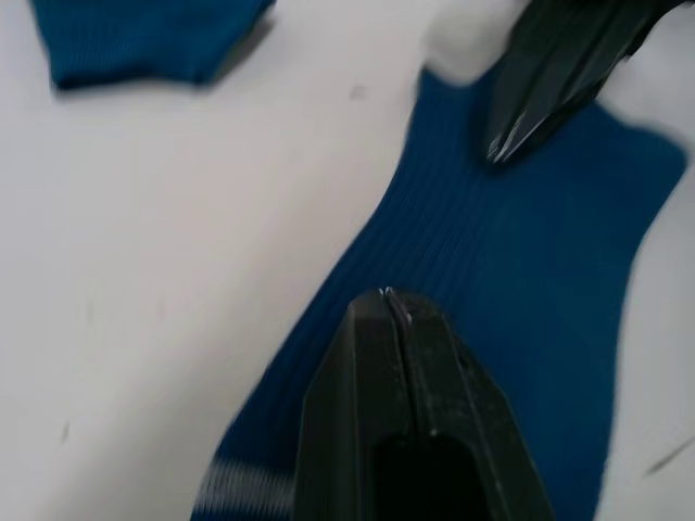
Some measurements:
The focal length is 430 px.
Tell me which of the spot at pixel [217, 79] and the spot at pixel [632, 265] is more distant from the lens. Tell me briefly.

The spot at pixel [217, 79] is more distant.

Can you tell how far the spot at pixel [224, 29] is from the camera? Measure in inches. Tell me briefly.

It's roughly 7.2 inches from the lens.

how far away is the spot at pixel [265, 240] from the camera in this shot
Measure in inches. Tell me briefly.

Its depth is about 5.1 inches.

If you stretched a string from the spot at pixel [648, 369] straight to the spot at pixel [125, 329], how long would it be? Measure in inches. Tell me briefly.

That's roughly 5.5 inches.

Tell me the distance between the camera and the spot at pixel [125, 329]. Measure in inches. Tell me briefly.

4.4 inches or so.

The spot at pixel [648, 369] is less than 2 inches from camera, true?

No

From the camera, how far is the spot at pixel [554, 106]? Measure in inches. Tell me briefly.

That's 5.0 inches.

How far is it from the spot at pixel [224, 29] over to the spot at pixel [554, 106]? Measure in inches. Tell me briefly.

They're about 5.4 inches apart.

